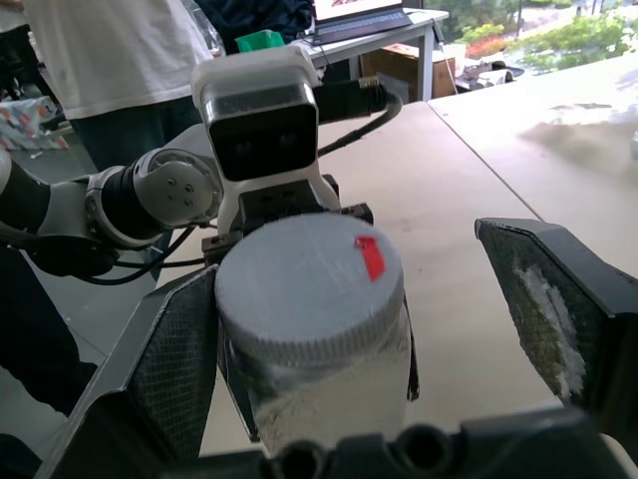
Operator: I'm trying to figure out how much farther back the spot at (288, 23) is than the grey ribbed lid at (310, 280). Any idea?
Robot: About 1168 mm
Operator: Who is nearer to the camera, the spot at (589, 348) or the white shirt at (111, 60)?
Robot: The spot at (589, 348)
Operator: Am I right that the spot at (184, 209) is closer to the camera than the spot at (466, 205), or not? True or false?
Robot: True
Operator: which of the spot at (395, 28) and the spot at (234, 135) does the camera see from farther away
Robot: The spot at (395, 28)
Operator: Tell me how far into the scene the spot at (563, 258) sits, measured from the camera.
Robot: About 69 mm
